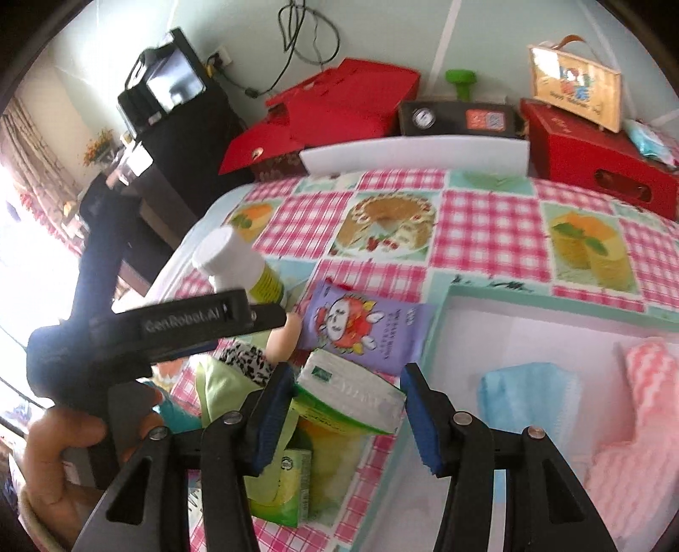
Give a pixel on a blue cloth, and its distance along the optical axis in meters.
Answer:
[526,390], 0.129 meters

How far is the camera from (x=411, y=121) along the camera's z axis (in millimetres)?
321

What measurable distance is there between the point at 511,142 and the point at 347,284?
319 mm

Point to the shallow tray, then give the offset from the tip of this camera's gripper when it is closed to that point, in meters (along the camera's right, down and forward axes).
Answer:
(551, 297), offset (0.155, -0.038, 0.022)

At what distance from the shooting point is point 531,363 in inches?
5.63

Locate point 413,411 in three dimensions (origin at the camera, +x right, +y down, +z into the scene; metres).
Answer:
(0.027, 0.044, 0.094)

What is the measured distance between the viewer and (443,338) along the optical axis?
0.194 meters

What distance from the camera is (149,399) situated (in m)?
0.103

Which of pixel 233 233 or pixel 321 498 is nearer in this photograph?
pixel 321 498

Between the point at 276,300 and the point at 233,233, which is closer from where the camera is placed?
the point at 233,233

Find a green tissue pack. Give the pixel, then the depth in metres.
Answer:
(352, 395), 0.097 metres

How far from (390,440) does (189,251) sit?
0.473 meters

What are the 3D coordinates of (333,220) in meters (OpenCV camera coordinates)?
(-0.014, -0.104, 0.333)

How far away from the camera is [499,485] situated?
0.351 ft

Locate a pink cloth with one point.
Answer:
(649, 374)

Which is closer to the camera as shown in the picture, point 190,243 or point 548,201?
point 548,201

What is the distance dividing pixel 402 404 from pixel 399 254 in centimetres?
18.7

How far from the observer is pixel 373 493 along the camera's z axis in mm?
149

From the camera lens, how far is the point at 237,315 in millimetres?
121

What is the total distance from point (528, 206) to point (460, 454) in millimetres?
293

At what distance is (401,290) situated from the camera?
0.239 m

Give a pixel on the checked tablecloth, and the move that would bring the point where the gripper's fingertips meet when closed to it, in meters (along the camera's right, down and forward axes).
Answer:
[487, 221], offset (0.155, -0.121, 0.115)
